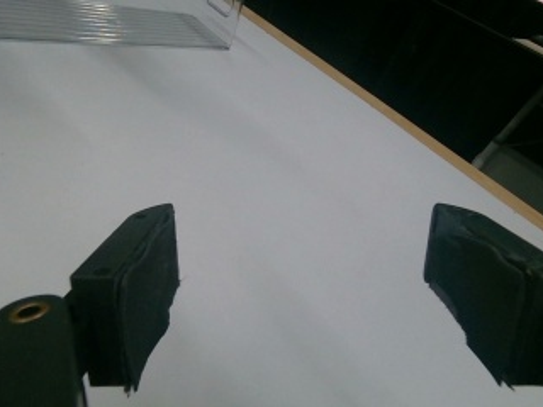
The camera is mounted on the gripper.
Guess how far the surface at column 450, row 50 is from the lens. about 1461 millimeters
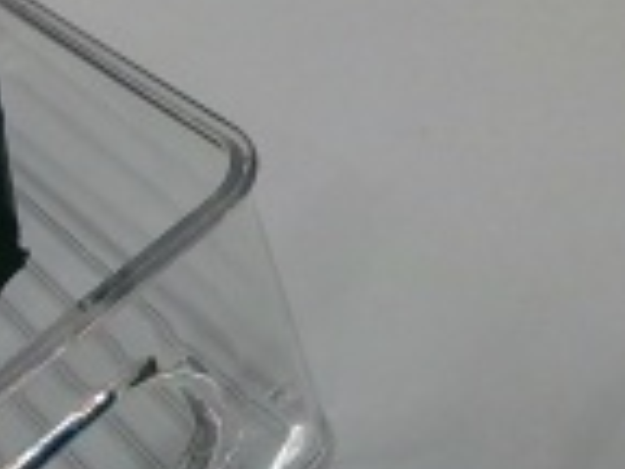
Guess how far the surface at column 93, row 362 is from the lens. about 122 millimeters
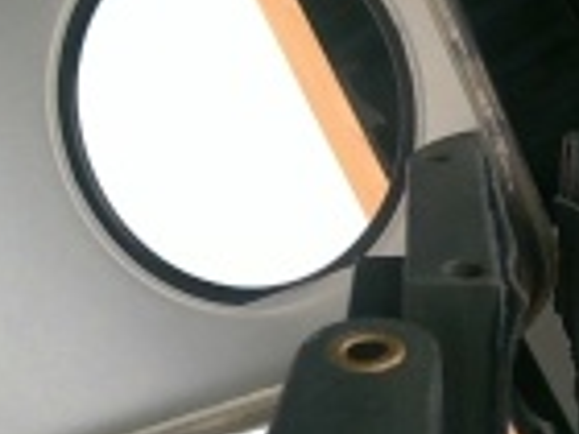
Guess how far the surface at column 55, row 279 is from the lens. about 134 millimeters
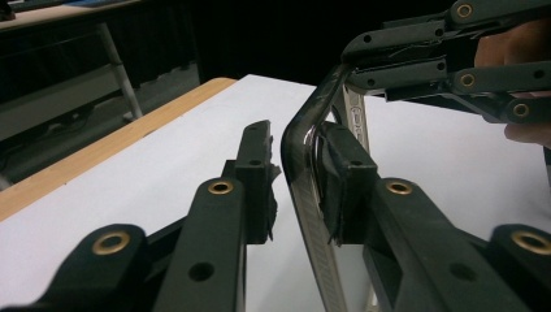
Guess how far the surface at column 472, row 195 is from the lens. about 299 millimeters
